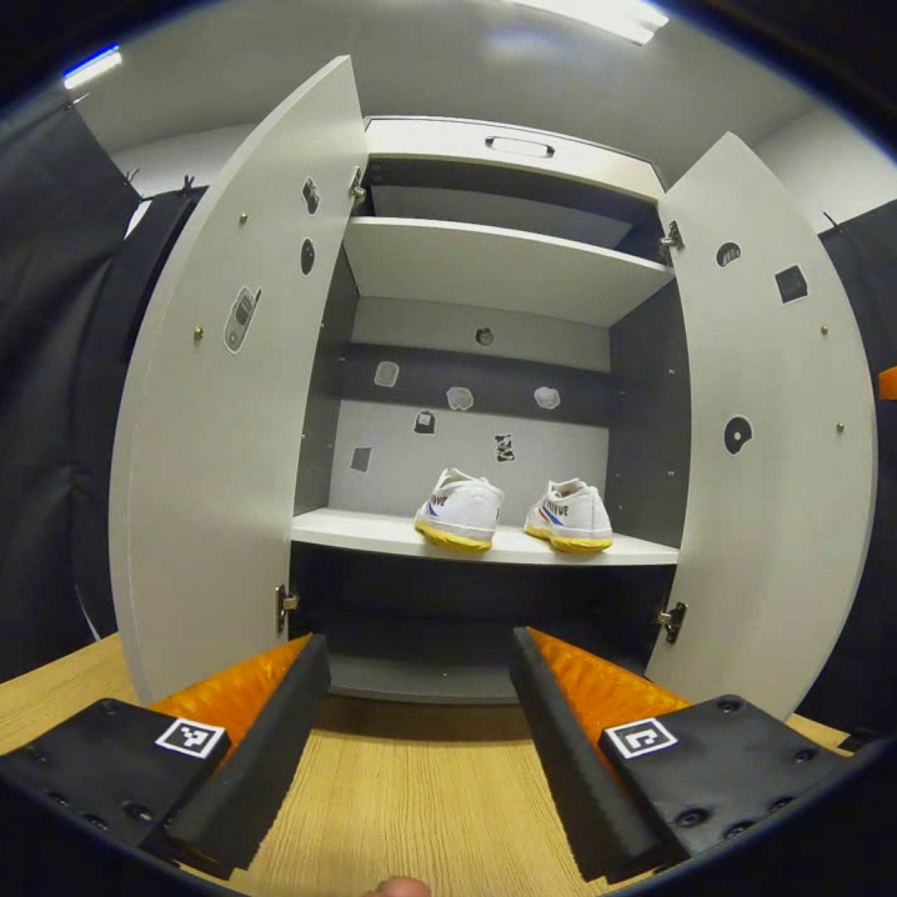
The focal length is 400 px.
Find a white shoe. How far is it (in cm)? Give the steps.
Position in the image: (457, 516)
Opposite edges: (429, 499), (496, 523)
Size in the image = √((496 - 429)² + (523 - 499)²) = 71 px
Real size ≈ 7.3 cm
Distance from the camera = focal length × real size / size in the image = 400 × 7.3 / 71 = 41.1 cm
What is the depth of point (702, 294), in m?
0.370
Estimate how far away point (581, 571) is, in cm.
67.7
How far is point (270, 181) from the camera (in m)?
0.215
